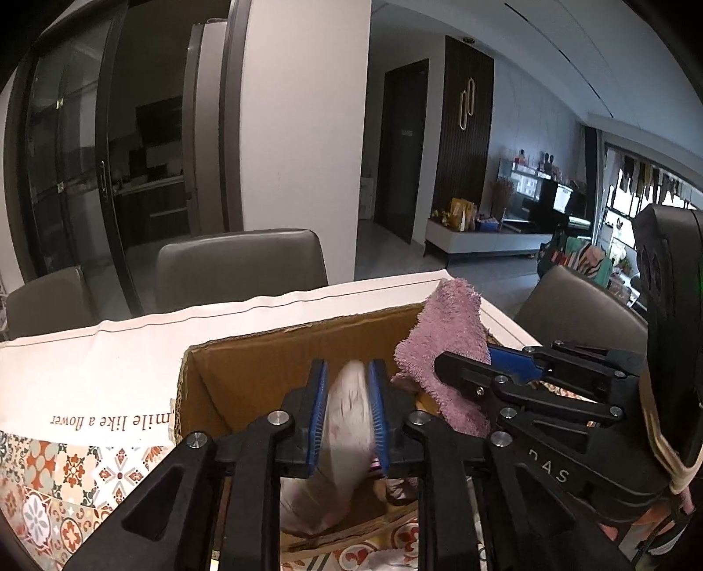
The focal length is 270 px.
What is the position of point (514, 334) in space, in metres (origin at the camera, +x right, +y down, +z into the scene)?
(0.311, 0.066, 0.434)

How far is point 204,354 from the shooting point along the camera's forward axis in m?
0.174

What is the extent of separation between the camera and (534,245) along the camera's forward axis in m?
2.624

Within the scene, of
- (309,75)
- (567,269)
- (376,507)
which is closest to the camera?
(376,507)

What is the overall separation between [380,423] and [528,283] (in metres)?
2.804

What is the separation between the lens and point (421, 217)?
256.8 cm

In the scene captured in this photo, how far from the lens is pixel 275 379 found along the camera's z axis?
0.212 meters

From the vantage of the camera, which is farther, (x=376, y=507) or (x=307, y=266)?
(x=307, y=266)

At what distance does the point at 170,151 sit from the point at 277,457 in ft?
11.770

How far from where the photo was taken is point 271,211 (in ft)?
3.889

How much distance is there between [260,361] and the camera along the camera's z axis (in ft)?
0.646

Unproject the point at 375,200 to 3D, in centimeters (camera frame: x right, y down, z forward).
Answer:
(35.0, -129.5, 338.7)

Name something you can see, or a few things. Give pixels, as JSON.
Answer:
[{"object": "blurred floral cloth", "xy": [349, 421]}]

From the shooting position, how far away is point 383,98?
2655 millimetres

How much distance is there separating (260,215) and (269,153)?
291 millimetres

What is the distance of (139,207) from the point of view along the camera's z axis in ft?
7.508

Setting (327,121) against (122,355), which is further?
(327,121)

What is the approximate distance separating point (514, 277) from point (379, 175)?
2.044 meters
